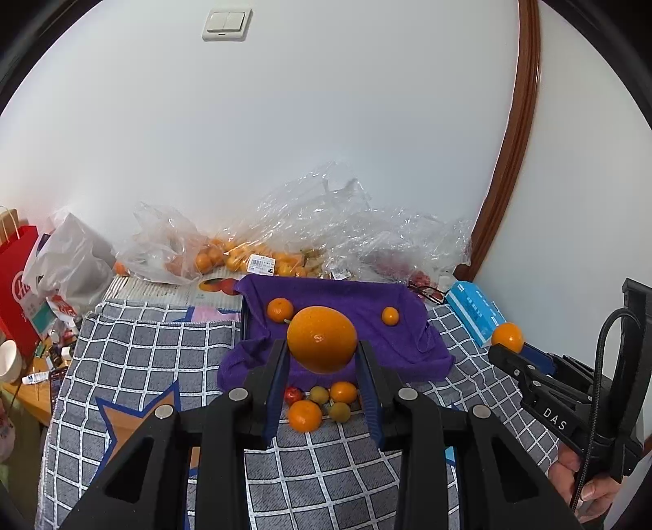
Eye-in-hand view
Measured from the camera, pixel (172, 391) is 25 centimeters away.
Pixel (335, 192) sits 52 centimeters from the camera.
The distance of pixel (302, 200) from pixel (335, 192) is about 10 centimeters.
